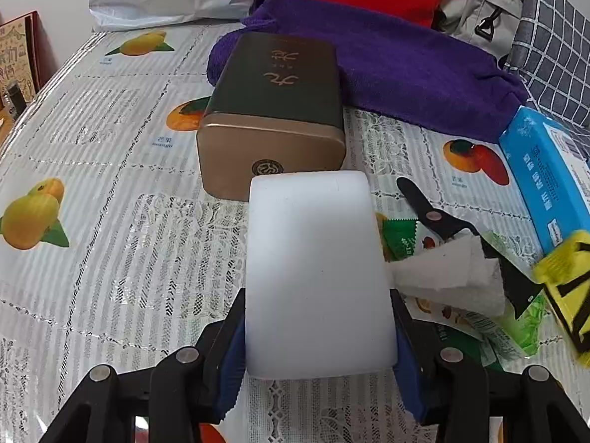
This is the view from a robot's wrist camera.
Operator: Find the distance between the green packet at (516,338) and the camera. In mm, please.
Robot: 141
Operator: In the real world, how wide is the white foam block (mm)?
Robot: 49
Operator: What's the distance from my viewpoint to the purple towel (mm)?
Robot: 328
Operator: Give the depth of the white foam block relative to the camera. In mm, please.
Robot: 95
